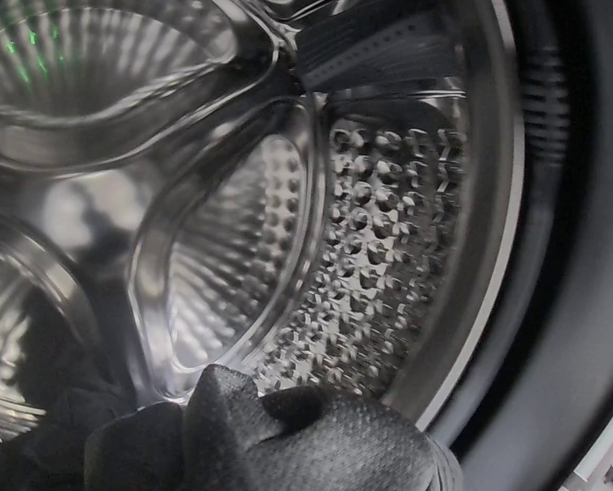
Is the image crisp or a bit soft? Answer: A bit soft and grainy
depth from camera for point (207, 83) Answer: I'd say 22.4 cm.
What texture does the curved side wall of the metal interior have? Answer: Rows of raised bumps and holes
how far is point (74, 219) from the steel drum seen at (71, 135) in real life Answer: It comes to 6.6 cm.
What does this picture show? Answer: It shows the inside of a shiny metal washing machine drum, with dark fabric at the bottom of the view.
